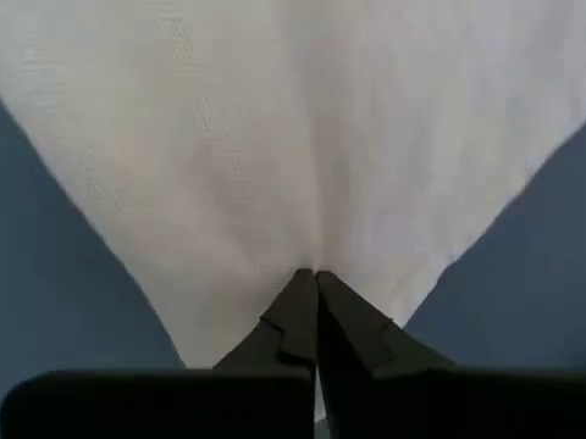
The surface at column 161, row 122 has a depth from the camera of 97 millimeters.
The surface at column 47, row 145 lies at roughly 94 millimeters from the camera.
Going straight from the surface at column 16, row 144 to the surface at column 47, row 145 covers 10 millimeters.
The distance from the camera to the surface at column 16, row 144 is 96 millimeters.
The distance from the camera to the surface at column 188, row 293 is 112 millimeters.
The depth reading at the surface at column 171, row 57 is 94 millimeters.
